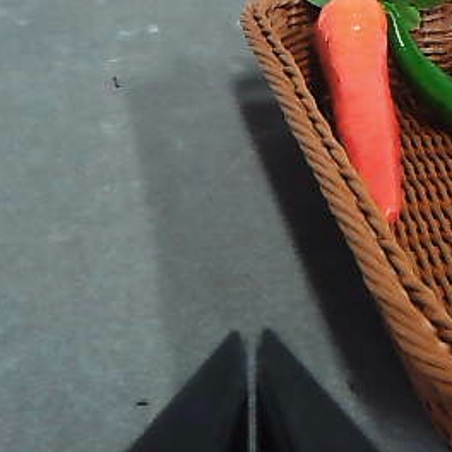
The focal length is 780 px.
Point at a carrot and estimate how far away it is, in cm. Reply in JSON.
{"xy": [351, 28], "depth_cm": 39.1}
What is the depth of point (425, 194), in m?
0.36
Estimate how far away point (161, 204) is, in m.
0.37
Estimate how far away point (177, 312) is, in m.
0.31
